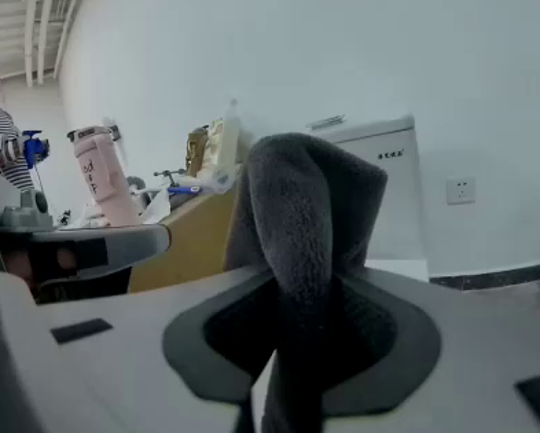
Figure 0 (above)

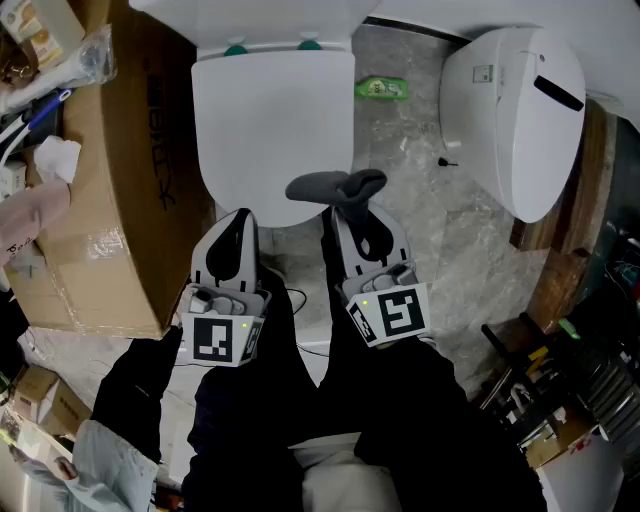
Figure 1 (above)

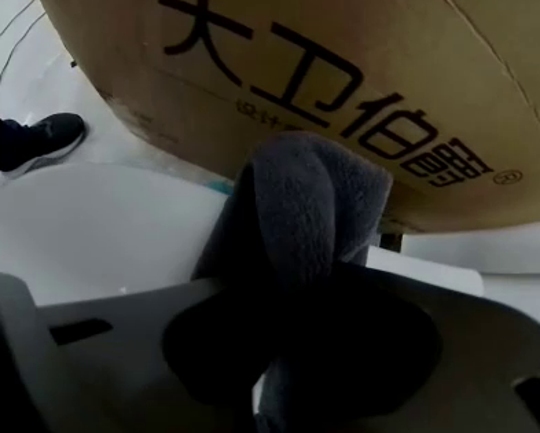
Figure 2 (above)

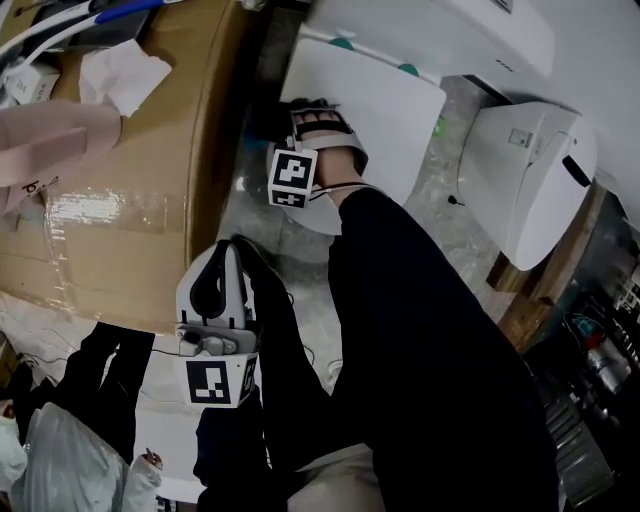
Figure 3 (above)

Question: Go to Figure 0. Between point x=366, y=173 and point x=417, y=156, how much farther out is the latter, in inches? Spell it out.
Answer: Eight inches.

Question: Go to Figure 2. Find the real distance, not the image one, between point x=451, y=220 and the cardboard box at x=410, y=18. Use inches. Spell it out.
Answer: Fifteen inches.

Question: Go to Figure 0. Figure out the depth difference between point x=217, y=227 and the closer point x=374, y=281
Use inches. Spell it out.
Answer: Eighteen inches.

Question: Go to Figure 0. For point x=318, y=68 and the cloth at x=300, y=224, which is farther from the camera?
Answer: Point x=318, y=68.

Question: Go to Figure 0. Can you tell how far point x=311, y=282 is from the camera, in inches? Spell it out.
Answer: Four inches.

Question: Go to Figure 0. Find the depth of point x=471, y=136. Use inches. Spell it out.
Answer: Fourteen inches.

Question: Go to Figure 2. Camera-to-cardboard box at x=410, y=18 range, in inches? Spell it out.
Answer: Two inches.

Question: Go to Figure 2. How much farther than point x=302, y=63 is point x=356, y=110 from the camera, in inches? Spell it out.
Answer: One inch.

